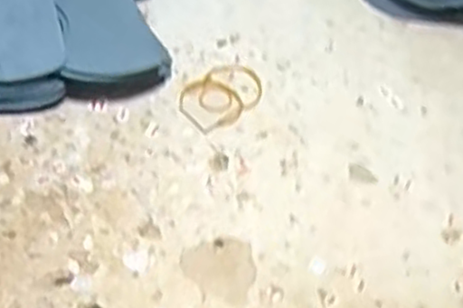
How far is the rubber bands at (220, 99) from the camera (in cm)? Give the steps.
Edge pixels: (186, 118), (257, 74)
Physical span ≈ 5.7 cm
Span in pixels = √((257 − 186)² + (118 − 74)²) = 84 px
Focal length ≈ 720 px
Depth = focal length × physical span / span in pixels = 720 × 5.7 / 84 = 48.9 cm
